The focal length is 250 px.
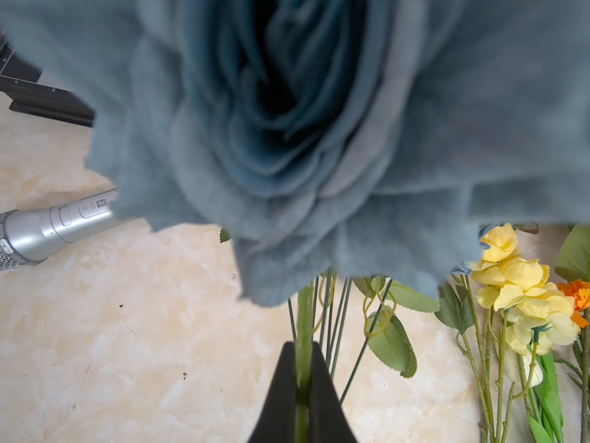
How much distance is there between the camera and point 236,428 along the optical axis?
23.6 centimetres

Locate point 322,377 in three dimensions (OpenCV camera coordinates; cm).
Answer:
(0.8, 4.4, 7.5)

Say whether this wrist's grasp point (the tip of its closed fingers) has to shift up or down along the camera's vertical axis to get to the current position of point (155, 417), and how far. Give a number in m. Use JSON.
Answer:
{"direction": "down", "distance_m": 0.118}

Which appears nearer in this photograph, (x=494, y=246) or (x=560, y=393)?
(x=494, y=246)

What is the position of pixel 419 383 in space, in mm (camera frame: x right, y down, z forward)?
(129, 156, 256)

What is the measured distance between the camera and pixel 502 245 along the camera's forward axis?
222 millimetres

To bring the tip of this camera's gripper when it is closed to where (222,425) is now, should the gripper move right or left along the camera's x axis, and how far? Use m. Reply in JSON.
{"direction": "left", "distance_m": 0.070}

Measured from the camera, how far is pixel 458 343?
256 millimetres

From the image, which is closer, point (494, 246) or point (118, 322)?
point (494, 246)

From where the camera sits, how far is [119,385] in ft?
0.77

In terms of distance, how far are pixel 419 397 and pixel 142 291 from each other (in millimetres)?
299

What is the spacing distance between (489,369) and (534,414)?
52mm

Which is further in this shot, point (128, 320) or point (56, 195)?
point (56, 195)

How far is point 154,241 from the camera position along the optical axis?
26.8cm

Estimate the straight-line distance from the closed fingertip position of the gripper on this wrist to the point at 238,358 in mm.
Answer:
182

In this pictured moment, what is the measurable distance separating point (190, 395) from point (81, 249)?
0.17 m

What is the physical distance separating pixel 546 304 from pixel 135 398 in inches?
14.93

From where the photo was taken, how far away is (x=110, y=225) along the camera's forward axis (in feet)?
0.82

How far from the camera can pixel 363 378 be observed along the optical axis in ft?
0.83

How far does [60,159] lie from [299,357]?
0.34 m

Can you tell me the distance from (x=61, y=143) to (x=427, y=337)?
45.2 cm

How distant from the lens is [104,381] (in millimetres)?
235

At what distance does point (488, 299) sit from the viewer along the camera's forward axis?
0.24 metres

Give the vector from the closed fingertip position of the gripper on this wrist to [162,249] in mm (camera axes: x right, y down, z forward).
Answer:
(-142, -22, 171)

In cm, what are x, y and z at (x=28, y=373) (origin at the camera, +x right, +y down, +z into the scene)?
(-23.7, 12.7, 23.2)
